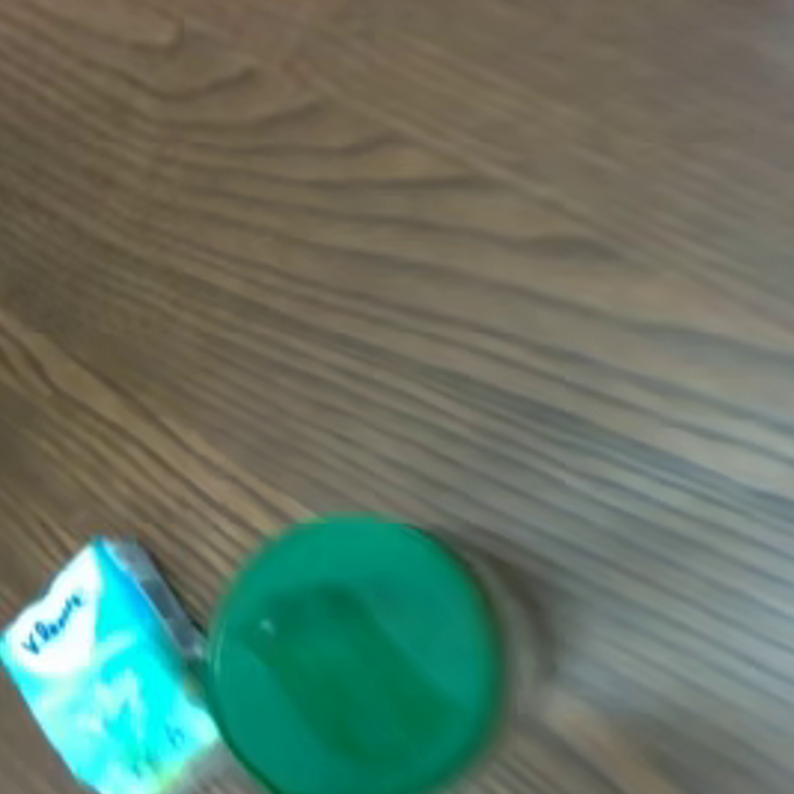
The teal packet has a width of fifty-four millimetres.
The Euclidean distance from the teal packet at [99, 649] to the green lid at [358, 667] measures one hundred thirteen millimetres.
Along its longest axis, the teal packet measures seventy-six millimetres.
